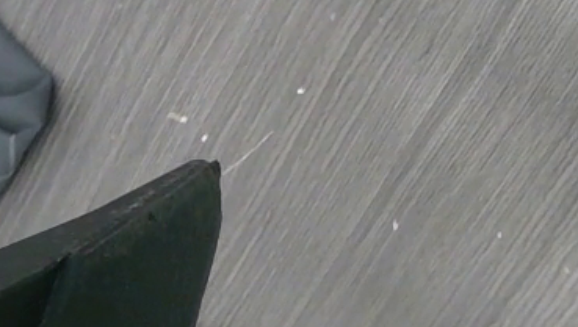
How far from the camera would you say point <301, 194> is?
31.3 centimetres
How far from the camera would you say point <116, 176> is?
36.3 centimetres
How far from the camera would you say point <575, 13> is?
24.3 centimetres
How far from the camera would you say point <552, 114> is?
25.4 centimetres
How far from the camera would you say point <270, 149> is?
31.8 centimetres
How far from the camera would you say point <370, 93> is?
29.0 centimetres
